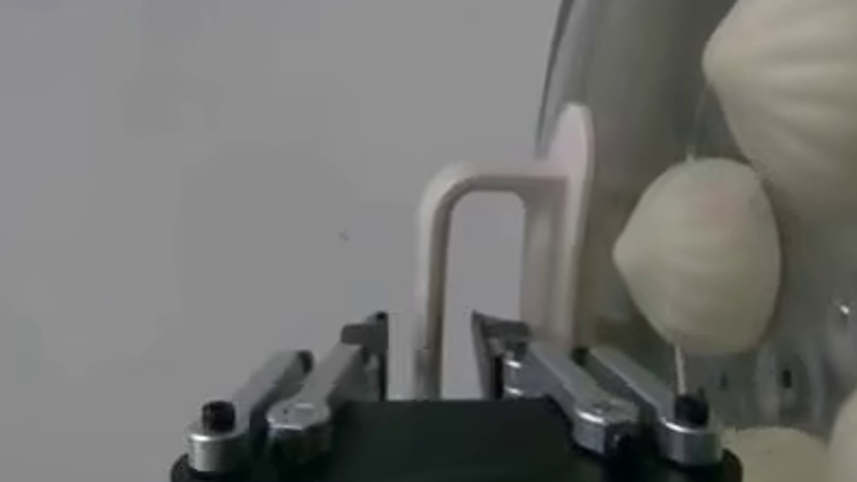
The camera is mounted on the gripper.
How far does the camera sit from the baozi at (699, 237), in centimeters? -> The camera is 26.1 centimeters from the baozi at (699, 237).
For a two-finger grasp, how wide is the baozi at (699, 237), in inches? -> Approximately 2.4 inches.
